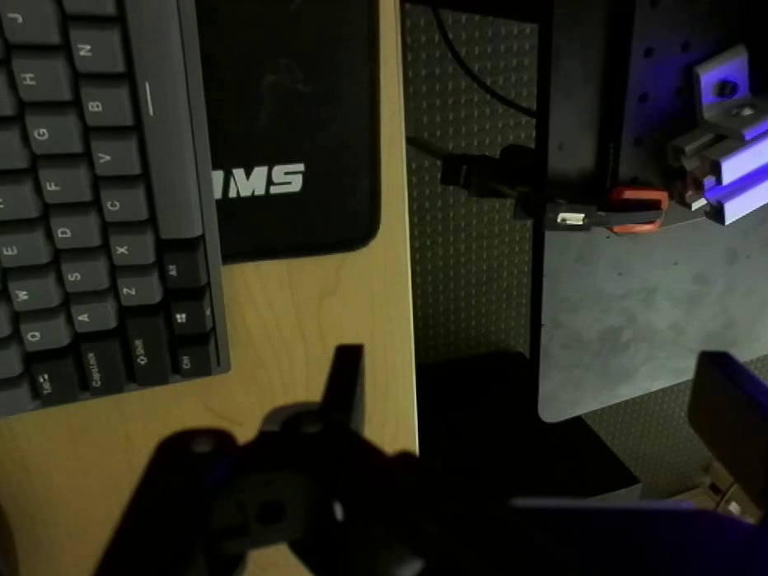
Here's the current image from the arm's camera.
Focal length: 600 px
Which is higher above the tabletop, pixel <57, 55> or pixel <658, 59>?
pixel <57, 55>
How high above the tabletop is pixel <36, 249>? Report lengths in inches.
1.2 inches
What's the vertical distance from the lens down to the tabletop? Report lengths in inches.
11.2 inches
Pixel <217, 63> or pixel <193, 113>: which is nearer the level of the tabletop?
pixel <217, 63>
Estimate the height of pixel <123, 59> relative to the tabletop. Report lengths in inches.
0.9 inches
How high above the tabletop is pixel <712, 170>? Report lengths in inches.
1.6 inches
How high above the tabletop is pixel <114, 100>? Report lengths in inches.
1.0 inches
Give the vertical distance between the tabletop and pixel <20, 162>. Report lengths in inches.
1.1 inches
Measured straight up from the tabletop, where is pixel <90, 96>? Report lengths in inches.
0.9 inches
